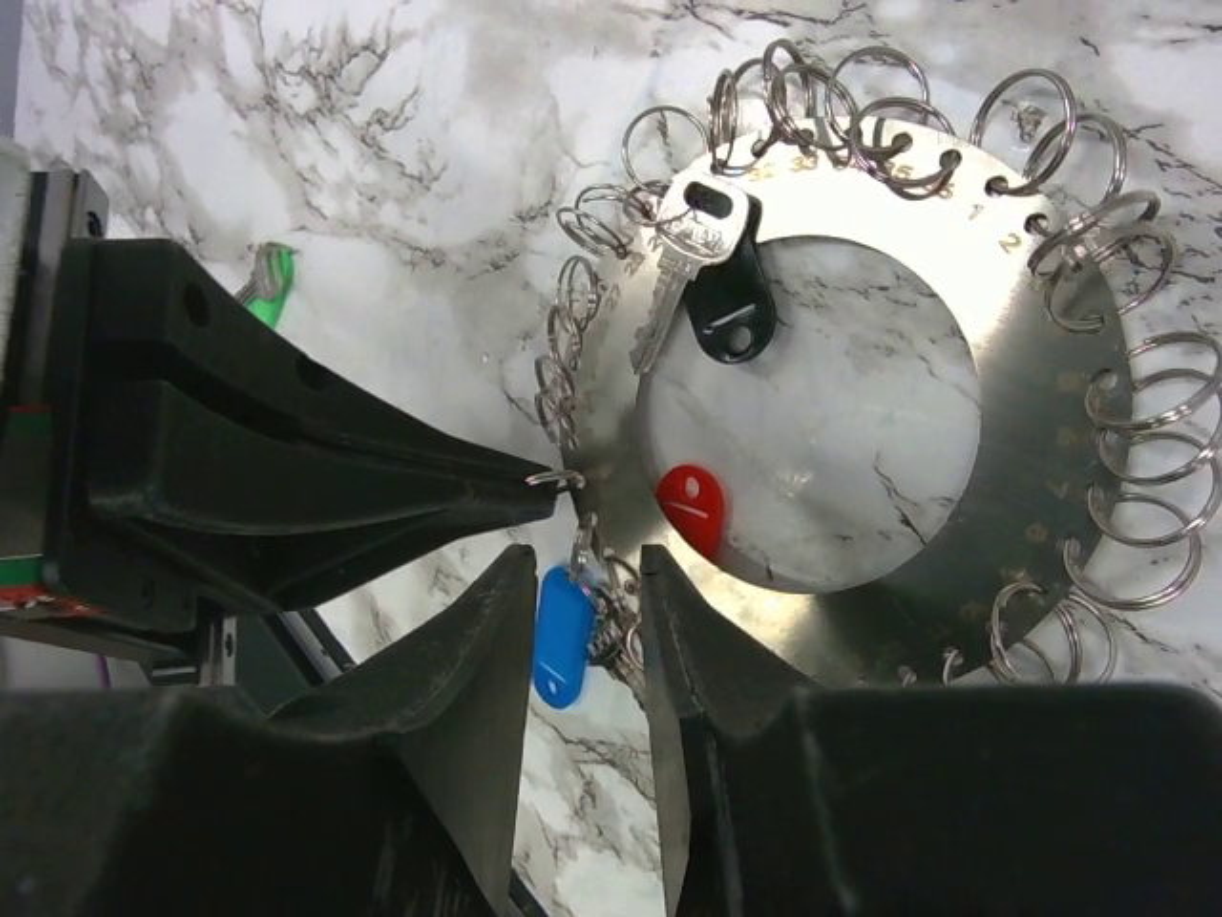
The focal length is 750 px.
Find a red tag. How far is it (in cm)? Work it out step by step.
Pixel: (690, 491)
Edges: (667, 472), (721, 532)
Size in pixels = √((721 - 667)² + (532 - 472)²) = 81 px
Actual size ≈ 2.2 cm
Distance from the camera = focal length · actual size / size in pixels = 750 · 2.2 / 81 = 20.4 cm
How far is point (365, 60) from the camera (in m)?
0.28
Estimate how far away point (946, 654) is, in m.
0.17
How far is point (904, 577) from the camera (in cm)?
17.5
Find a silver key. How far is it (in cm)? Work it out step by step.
Pixel: (701, 239)
Edges: (636, 340), (722, 181)
Size in pixels = √((722 - 636)² + (340 - 181)²) = 181 px
Actual size ≈ 4.9 cm
Distance from the camera = focal length · actual size / size in pixels = 750 · 4.9 / 181 = 20.3 cm
